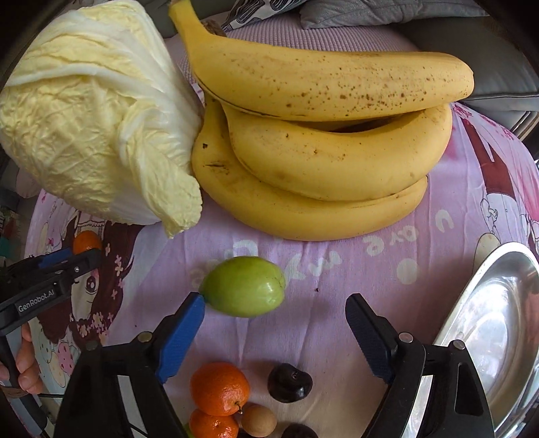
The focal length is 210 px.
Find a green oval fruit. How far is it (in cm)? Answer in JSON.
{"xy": [244, 286], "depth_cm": 11.1}
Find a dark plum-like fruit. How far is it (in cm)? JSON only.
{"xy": [289, 385], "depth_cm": 10.6}
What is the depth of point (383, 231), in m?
0.141
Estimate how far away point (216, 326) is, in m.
0.135
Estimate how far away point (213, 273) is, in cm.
12.0
